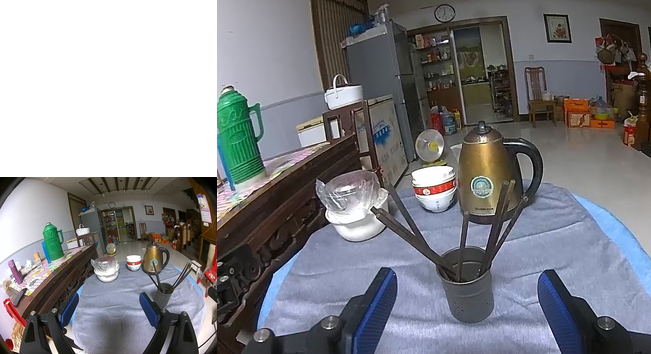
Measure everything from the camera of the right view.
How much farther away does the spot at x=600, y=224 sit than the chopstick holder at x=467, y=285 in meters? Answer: 0.18 m
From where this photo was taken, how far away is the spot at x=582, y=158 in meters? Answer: 2.47 m
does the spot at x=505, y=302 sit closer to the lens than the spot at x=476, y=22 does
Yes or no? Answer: yes
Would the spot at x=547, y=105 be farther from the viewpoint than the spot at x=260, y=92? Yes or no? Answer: yes
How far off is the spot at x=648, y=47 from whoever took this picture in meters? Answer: 3.35 m
